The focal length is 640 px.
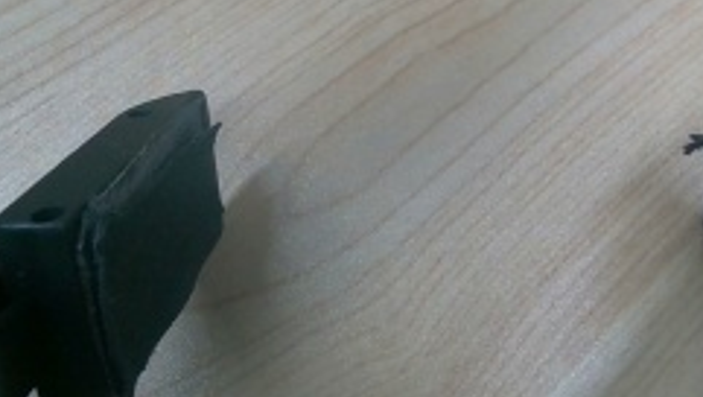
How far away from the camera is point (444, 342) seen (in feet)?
0.326

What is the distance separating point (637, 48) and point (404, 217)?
5.5cm

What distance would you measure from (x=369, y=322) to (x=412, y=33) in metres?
0.053

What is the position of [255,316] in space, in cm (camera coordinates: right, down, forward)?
(-1.5, 1.8, 10.3)

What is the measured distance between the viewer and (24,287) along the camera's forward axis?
6.7 cm

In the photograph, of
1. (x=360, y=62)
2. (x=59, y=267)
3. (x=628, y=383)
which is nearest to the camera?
(x=59, y=267)

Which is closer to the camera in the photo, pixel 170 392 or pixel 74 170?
pixel 74 170

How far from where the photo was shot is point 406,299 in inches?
4.01

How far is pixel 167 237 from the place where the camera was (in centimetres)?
7.9

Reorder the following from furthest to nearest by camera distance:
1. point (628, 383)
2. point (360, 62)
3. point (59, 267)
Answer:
point (360, 62) → point (628, 383) → point (59, 267)

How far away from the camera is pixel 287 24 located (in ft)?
0.392

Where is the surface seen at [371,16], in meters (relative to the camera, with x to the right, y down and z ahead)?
(0.004, -0.035, 0.119)

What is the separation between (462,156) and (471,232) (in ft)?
0.044

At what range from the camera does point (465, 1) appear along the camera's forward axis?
0.387 ft

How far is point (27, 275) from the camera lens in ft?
0.217

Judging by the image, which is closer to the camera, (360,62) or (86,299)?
(86,299)

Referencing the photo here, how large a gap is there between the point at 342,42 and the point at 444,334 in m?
0.056

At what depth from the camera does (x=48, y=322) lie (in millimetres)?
68

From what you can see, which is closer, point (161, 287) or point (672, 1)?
point (161, 287)

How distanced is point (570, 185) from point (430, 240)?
2.6cm

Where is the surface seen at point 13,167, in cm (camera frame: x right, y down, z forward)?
(-5.8, -0.6, 11.5)

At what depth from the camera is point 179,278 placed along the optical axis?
8.2 cm

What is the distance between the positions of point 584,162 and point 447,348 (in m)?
0.040
